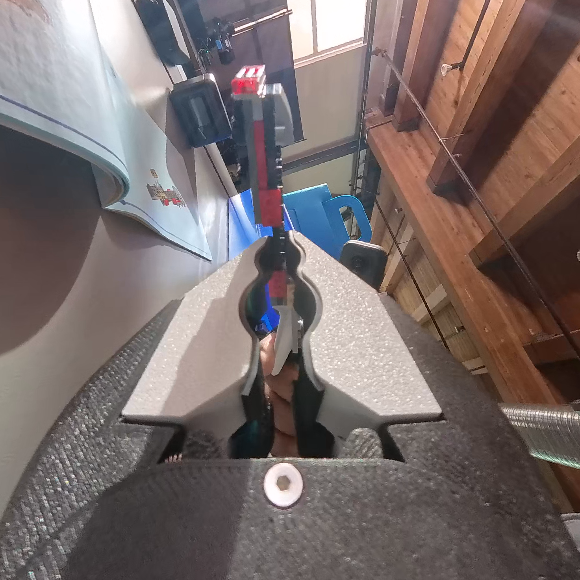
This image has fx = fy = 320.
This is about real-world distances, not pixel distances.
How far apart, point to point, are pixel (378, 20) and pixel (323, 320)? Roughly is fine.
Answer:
My estimate is 512cm.
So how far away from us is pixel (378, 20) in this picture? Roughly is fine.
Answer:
The depth is 377cm.
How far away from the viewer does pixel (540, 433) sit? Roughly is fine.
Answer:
287cm.
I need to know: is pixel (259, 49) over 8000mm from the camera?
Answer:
No.
